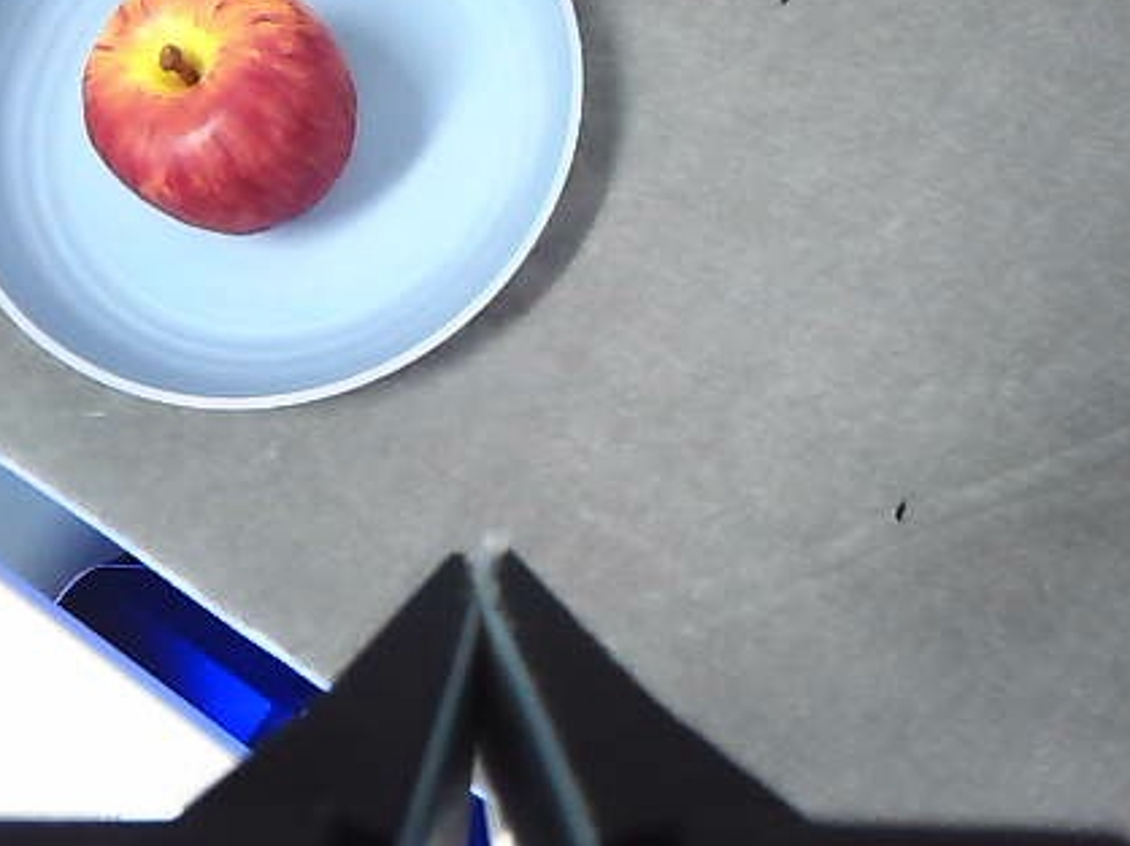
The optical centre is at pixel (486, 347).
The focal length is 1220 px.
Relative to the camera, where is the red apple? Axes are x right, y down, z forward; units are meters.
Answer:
[-0.071, -0.067, 0.323]
